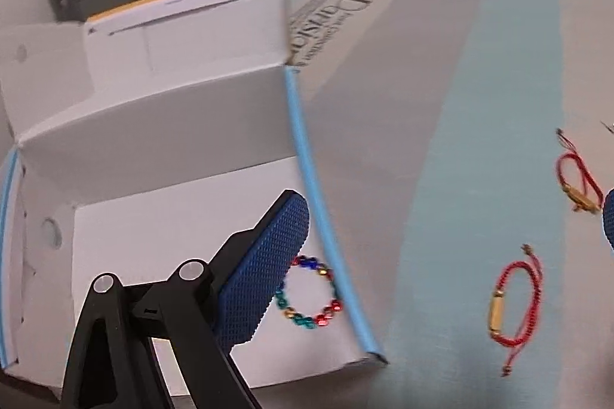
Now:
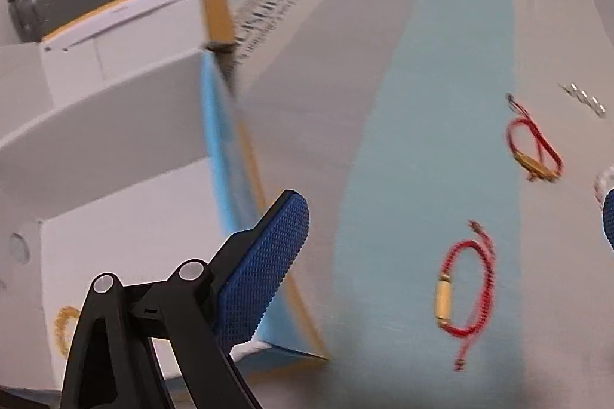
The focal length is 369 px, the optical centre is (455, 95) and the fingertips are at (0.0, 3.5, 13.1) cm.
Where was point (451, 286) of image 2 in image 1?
[503, 301]
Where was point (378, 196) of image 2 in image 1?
[440, 216]
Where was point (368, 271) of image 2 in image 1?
[429, 285]
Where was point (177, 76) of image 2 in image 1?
[256, 86]
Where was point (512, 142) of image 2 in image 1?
[561, 174]
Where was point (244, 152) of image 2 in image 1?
[316, 165]
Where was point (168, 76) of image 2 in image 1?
[246, 84]
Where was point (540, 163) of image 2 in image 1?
[584, 196]
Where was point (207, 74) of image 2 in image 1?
[293, 91]
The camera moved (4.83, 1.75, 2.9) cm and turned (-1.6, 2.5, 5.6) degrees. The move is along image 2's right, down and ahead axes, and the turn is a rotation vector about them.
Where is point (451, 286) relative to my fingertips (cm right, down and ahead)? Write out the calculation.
Match in image 1: (503, 301)
Lens distortion: too large to triangulate
Estimated depth: about 25.3 cm
Right of the camera: about -0.3 cm
Down from the camera: about 14.5 cm
From the fingertips = (right, down, depth) - fingertips = (-0.3, 14.5, 25.3) - (0.0, 3.5, 13.1) = (-0.3, 11.0, 12.2) cm
Would closing now pinch that exact spot? no
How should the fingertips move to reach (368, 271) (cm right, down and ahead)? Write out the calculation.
Match in image 1: (429, 285)
Lens distortion: too large to triangulate
Estimated depth: about 25.6 cm
Right of the camera: about -6.8 cm
Down from the camera: about 13.7 cm
From the fingertips = (right, down, depth) - fingertips = (-6.8, 13.7, 25.6) - (0.0, 3.5, 13.1) = (-6.8, 10.2, 12.5) cm
Would closing now pinch that exact spot? no
